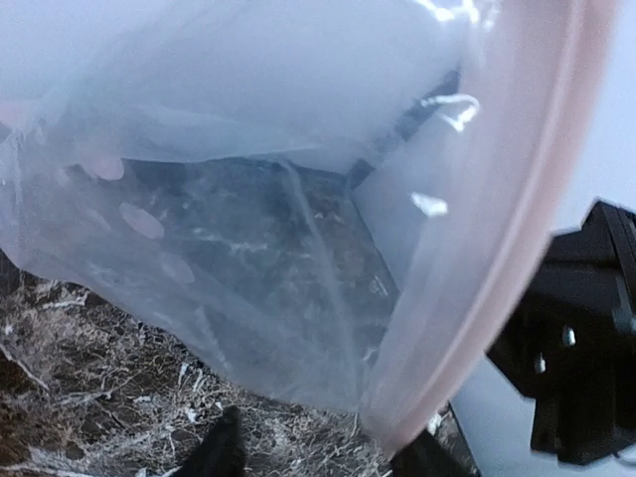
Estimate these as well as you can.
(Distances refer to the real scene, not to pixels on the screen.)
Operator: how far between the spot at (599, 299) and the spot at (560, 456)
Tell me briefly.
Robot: 6.4 centimeters or so.
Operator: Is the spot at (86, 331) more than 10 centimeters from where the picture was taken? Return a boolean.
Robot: True
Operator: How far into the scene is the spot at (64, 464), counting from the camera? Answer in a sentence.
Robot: It's 17.9 centimeters away.
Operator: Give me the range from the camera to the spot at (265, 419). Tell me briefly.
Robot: 31.1 centimeters.
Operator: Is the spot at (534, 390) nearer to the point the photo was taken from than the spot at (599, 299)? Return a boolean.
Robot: False
